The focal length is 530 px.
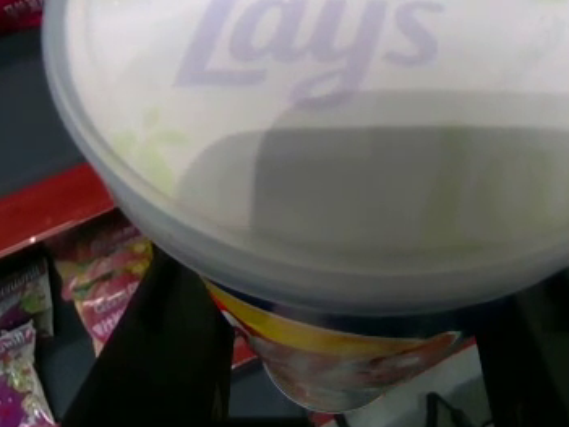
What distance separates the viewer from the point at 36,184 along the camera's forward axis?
1.223 feet

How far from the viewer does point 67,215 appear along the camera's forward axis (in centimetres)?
38.5

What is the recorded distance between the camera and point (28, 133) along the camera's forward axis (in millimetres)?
401

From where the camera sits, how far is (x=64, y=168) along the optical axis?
0.374 m

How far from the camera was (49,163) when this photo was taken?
37.8 centimetres
